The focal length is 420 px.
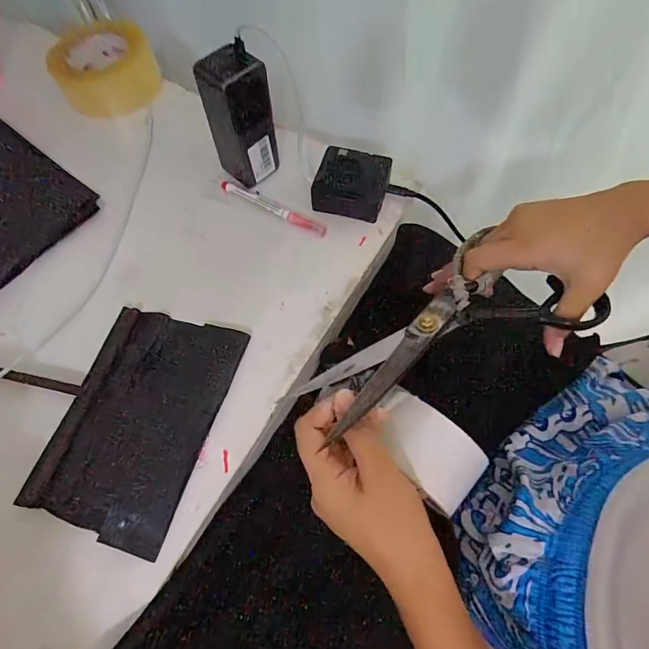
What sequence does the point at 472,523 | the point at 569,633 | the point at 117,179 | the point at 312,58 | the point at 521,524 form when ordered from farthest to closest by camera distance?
1. the point at 312,58
2. the point at 117,179
3. the point at 472,523
4. the point at 521,524
5. the point at 569,633

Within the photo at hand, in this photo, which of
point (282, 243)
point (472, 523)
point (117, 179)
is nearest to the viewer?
point (472, 523)

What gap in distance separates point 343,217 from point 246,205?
0.368 feet

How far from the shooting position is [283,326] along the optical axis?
41.6 cm

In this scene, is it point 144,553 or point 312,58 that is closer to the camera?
point 144,553

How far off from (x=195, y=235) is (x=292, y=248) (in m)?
0.117

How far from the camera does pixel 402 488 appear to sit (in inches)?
10.28

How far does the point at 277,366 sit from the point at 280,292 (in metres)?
0.082

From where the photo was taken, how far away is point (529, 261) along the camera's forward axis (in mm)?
308

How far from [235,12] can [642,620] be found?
1021 millimetres

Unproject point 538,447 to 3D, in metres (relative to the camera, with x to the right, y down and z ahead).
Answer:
(0.192, 0.111, 0.376)

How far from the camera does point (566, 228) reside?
12.46 inches

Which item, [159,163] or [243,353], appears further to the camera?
[159,163]

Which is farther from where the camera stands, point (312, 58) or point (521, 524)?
point (312, 58)

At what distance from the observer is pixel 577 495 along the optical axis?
0.310m

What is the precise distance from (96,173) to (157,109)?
0.118 metres

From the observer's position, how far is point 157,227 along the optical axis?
1.631 ft

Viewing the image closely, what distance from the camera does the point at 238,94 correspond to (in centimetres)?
40.5

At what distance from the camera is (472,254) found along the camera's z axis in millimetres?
326

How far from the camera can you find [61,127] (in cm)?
53.4

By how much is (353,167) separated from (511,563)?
15.36 inches

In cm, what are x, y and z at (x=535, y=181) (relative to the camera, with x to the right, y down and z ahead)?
(29.6, -20.0, 58.6)

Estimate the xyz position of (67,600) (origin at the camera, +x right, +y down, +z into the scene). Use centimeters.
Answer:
(-19.5, 20.9, 31.7)
